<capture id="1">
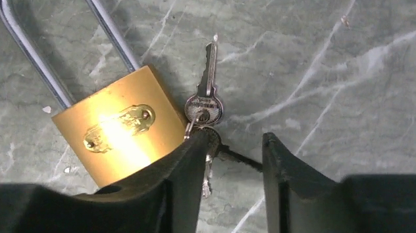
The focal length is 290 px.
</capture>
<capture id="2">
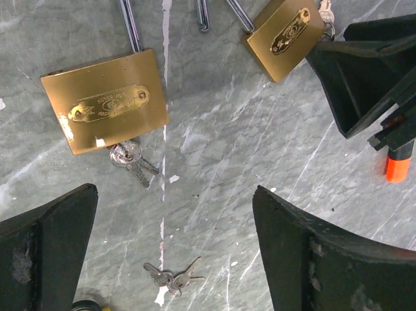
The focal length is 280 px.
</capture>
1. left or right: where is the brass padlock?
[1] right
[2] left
2
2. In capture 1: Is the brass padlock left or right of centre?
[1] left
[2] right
1
